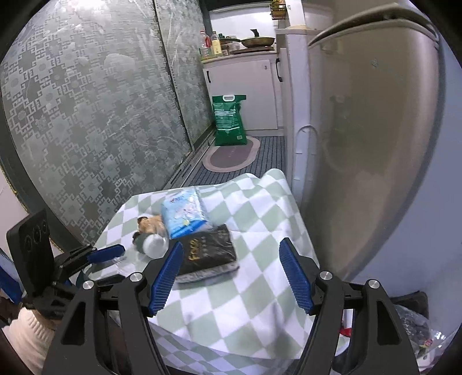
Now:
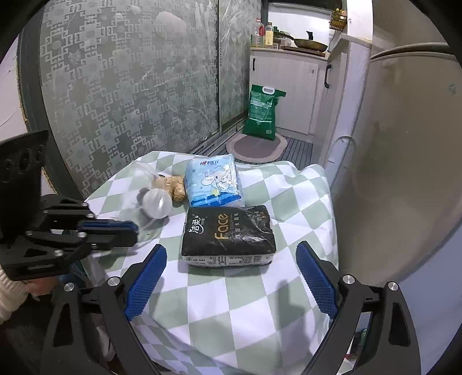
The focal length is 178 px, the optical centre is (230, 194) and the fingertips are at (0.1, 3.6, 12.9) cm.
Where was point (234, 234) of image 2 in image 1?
[203, 253]
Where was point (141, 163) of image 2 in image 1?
[125, 209]
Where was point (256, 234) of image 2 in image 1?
[220, 249]
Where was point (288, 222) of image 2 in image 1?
[250, 231]
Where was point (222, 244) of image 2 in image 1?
[195, 263]
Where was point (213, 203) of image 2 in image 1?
[186, 231]
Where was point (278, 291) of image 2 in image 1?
[248, 289]
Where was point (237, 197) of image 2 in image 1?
[204, 222]
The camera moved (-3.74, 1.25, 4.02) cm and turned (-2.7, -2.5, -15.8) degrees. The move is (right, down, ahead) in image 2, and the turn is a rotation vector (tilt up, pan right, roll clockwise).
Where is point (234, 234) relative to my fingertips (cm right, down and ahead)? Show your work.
Same point in image 1: (203, 253)
Lens distortion: too large to triangulate
Estimated depth ≈ 13.3 cm
Right of the camera = (x - centre x) * depth / focal length = (234 - 230) * 13.3 / 178 = 0.3 cm
Down from the camera = (y - centre y) * depth / focal length = (234 - 194) * 13.3 / 178 = 3.0 cm
Offset = (right, down, depth) - fingertips = (0.3, 3.0, 13.3) - (0.1, 3.6, 12.9) = (0.2, -0.6, 0.4) cm
Between the fingers? maybe
